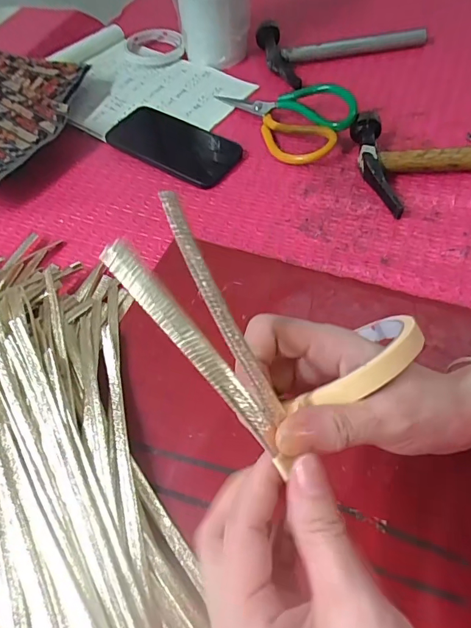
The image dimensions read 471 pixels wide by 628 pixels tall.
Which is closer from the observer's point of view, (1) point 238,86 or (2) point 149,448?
(2) point 149,448

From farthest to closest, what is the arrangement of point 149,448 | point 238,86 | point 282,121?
point 238,86 → point 282,121 → point 149,448

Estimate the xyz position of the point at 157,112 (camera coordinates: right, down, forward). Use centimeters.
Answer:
(-10.0, -25.8, 56.0)

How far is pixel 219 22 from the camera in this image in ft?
1.851

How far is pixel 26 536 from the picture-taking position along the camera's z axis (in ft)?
0.821

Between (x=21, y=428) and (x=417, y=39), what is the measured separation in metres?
0.661

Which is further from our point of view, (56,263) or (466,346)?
(56,263)

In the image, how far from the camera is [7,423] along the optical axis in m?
0.295

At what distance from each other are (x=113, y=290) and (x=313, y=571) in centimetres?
30.4

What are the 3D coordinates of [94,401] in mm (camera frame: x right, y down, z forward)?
(-101, 63, 311)

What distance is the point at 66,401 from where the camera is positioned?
0.998 feet

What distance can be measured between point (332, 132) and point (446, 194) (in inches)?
5.41

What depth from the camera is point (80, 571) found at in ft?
0.789

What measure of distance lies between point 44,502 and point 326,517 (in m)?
0.193

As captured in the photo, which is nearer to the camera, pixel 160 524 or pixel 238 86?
pixel 160 524

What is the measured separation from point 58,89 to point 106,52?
0.485ft

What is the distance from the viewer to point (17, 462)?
0.277 m

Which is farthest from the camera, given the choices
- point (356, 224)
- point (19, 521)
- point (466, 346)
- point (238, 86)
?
point (238, 86)

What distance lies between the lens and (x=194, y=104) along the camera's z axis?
577 mm

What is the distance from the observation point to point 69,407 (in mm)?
303

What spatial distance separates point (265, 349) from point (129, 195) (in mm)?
363

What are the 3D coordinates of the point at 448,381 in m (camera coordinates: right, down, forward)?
(0.101, 0.032, 0.206)

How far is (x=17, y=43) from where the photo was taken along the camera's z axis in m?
0.687
